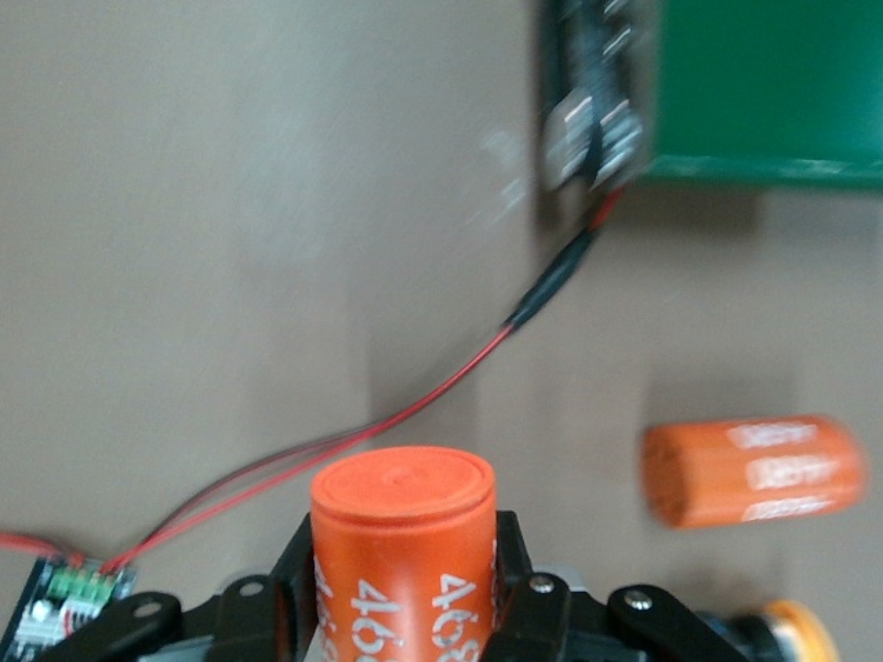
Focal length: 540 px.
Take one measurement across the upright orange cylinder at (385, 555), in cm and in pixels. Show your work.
Physical size ~ 4.2 cm
Endpoints: (315, 557), (495, 552)
Apparent size = sqrt((495 - 315)**2 + (557 - 552)**2) = 180 px
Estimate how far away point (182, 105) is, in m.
0.213
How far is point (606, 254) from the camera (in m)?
0.246
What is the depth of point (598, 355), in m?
0.248
